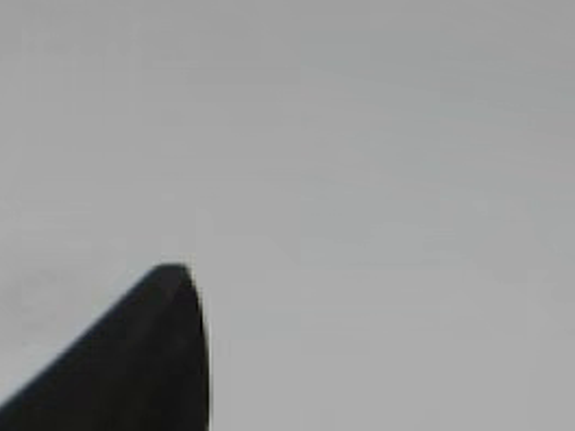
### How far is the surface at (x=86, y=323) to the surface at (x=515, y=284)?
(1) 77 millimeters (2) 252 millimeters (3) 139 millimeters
(3)

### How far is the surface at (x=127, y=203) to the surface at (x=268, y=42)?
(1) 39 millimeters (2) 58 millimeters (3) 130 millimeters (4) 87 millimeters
(4)

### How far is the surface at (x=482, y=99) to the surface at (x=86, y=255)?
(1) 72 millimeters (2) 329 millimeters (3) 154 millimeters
(3)

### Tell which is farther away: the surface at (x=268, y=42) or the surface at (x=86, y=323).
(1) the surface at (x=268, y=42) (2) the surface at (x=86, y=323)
(1)

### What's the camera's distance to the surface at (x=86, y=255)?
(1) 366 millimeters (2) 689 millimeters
(1)

